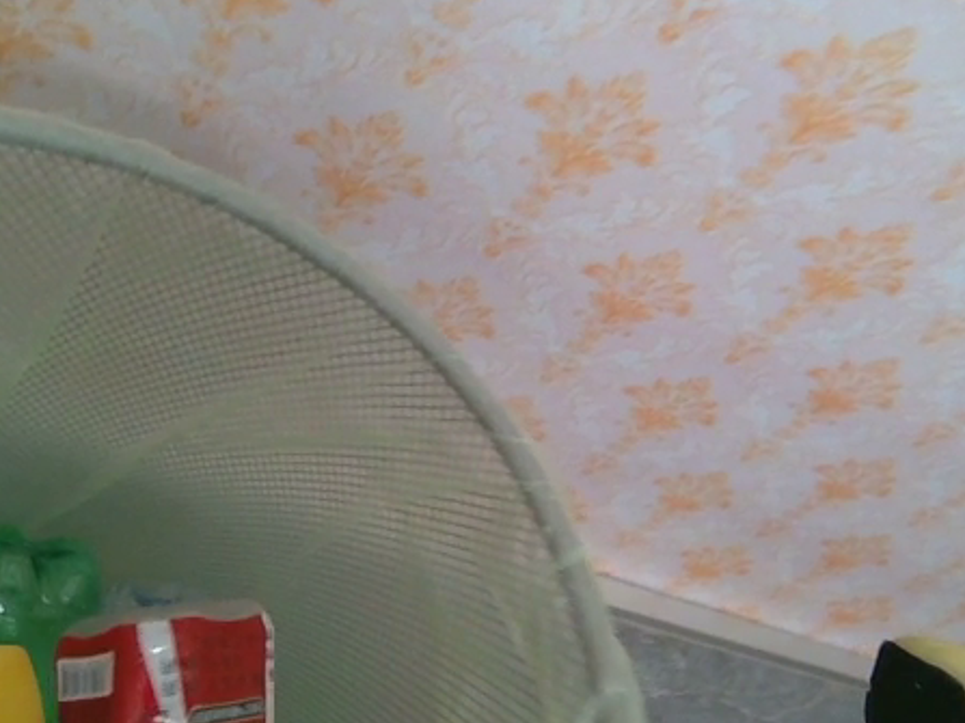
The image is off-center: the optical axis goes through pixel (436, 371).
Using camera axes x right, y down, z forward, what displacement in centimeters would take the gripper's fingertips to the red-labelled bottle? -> [-7.5, 6.1, 14.8]
